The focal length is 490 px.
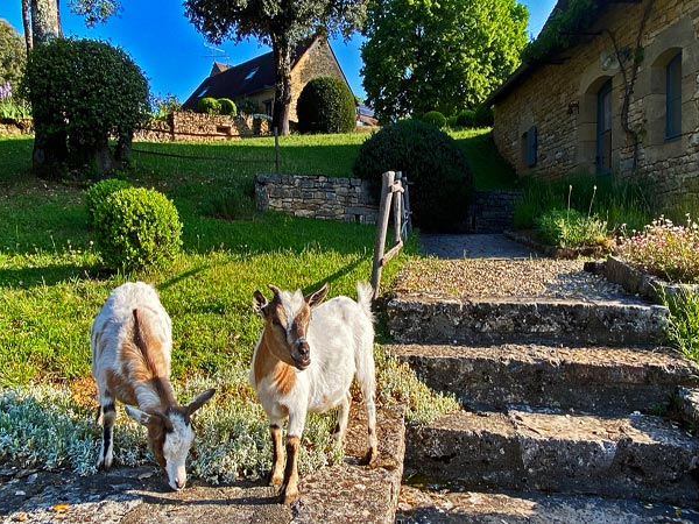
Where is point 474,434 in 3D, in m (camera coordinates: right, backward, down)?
(0.78, -3.06, 1.07)

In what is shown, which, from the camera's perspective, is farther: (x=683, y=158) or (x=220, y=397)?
(x=683, y=158)

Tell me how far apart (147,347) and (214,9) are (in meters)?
17.9

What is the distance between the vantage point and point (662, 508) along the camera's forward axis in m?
2.79

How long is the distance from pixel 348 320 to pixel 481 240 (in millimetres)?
6826

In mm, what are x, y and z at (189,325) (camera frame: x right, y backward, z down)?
(-1353, -4151, 536)

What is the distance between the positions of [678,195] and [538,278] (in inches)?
154

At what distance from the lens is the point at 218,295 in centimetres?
469

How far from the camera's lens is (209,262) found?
563 centimetres

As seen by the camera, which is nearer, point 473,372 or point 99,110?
point 473,372

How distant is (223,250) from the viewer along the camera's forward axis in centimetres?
621

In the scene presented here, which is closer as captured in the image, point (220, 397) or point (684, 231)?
point (220, 397)

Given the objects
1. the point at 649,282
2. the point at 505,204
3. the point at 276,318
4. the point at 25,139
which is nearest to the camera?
the point at 276,318

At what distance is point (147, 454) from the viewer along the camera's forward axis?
99.2 inches

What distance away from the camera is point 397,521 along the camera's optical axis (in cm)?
258

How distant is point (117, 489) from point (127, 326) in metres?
0.74

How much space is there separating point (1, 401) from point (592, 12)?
1031cm

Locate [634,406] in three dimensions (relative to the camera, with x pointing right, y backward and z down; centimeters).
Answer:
(199, -345, 102)

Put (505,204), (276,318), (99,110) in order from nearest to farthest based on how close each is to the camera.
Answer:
(276,318) < (99,110) < (505,204)

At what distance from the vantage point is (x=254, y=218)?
8346 mm

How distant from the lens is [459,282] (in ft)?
17.0

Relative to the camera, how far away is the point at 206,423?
2.65 m

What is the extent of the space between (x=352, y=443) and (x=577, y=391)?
178 centimetres
